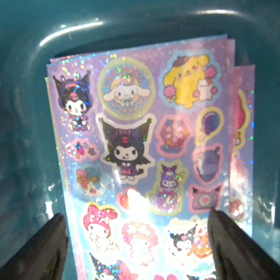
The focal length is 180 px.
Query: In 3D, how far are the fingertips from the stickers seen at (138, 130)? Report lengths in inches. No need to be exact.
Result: 2
